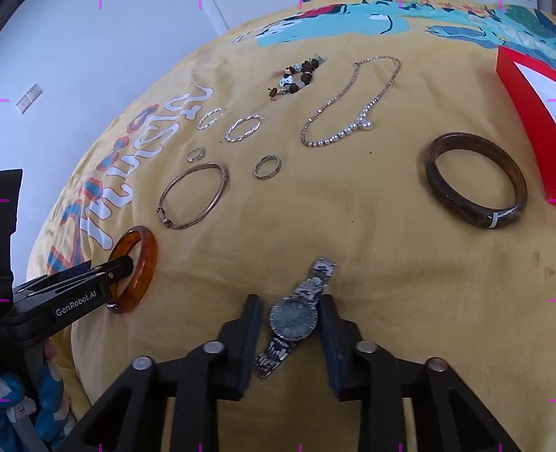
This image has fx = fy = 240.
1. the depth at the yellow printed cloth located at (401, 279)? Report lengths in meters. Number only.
0.098
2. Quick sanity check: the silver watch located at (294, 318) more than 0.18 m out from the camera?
nope
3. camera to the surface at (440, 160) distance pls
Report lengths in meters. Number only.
0.120
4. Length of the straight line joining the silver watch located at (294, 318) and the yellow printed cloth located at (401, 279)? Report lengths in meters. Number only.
0.053
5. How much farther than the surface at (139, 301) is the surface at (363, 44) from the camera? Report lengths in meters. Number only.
0.103
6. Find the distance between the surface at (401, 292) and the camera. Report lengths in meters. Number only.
0.095
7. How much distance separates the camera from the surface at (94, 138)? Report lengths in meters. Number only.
1.064
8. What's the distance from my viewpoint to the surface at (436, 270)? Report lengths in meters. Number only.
0.093
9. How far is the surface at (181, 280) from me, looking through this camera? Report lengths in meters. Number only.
0.138
